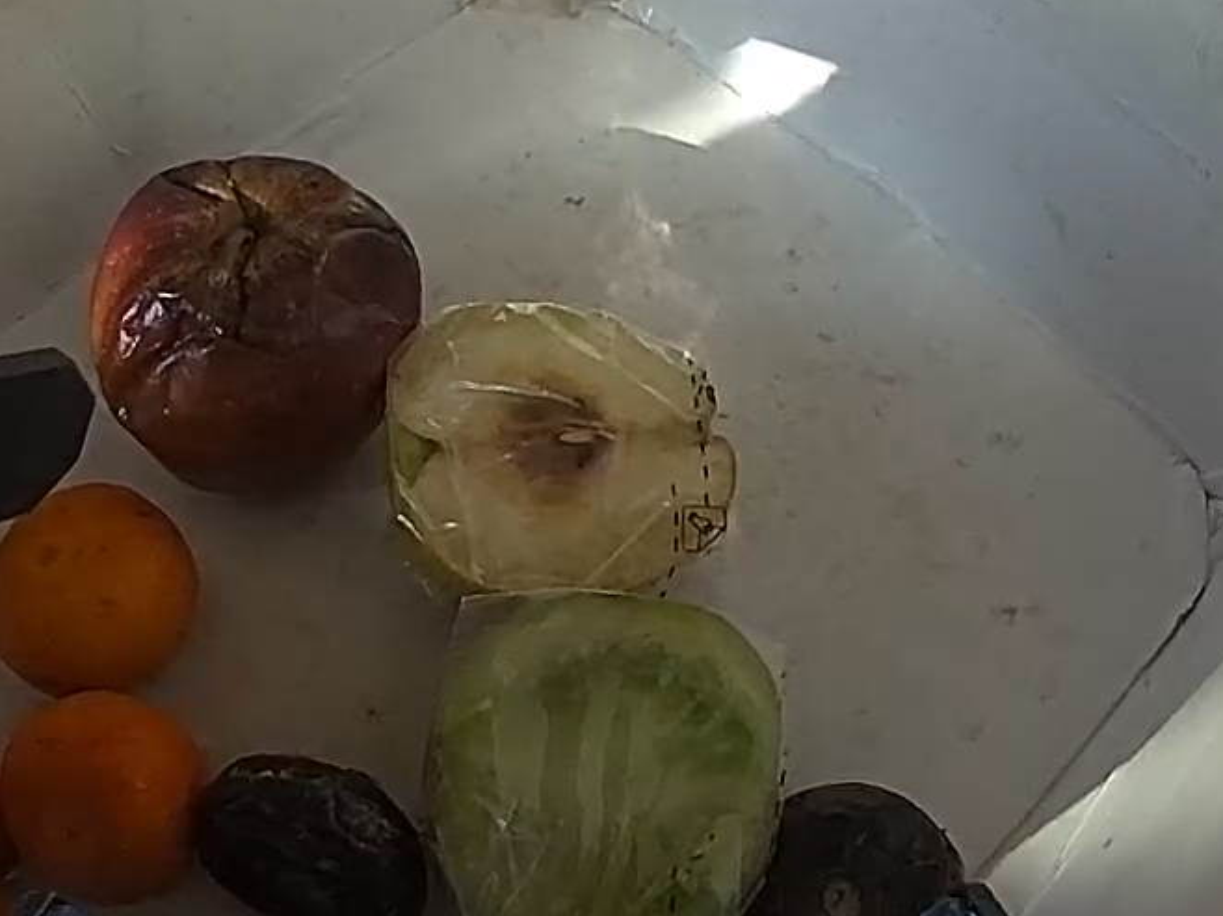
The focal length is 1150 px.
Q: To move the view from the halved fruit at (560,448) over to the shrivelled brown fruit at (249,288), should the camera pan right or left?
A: left
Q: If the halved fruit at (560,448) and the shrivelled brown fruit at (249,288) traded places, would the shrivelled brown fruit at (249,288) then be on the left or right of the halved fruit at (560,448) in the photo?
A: right
